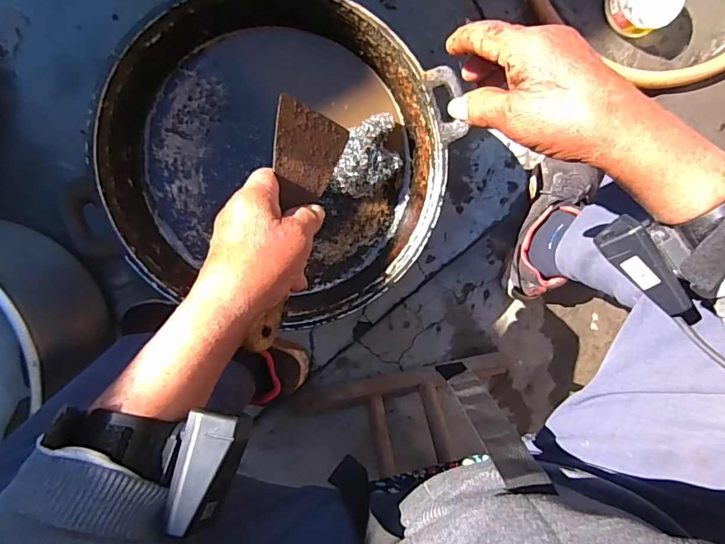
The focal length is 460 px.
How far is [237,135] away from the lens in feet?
1.958

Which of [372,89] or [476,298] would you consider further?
[476,298]

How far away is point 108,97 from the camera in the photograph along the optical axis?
506 mm

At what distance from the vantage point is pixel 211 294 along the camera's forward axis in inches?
11.98

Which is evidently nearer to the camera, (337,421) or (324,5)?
(324,5)

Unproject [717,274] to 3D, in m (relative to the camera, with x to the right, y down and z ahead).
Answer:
(0.204, 0.001, 0.247)

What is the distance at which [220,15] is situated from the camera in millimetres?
538

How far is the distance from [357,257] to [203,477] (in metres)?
0.387

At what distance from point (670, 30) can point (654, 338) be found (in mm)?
653

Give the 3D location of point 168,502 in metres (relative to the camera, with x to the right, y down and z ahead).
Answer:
(-0.109, 0.131, 0.274)

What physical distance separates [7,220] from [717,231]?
2.808ft

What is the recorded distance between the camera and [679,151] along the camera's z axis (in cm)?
24.3

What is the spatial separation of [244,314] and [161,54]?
38.8cm

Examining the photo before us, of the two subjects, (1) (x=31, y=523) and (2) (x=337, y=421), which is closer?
(1) (x=31, y=523)

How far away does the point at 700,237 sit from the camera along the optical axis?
0.251 meters

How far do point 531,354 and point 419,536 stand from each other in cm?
55.6

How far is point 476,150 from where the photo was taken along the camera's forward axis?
2.408 ft

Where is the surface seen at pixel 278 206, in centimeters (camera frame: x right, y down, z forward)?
(-6.1, -4.9, 34.9)

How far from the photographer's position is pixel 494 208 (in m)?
0.746

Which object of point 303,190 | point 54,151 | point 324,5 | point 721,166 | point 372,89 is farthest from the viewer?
point 54,151

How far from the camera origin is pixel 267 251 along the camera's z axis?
1.036 feet

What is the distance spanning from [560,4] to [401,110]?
0.373 m

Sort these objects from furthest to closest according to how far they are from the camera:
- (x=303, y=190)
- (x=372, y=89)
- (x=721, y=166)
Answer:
(x=372, y=89)
(x=303, y=190)
(x=721, y=166)
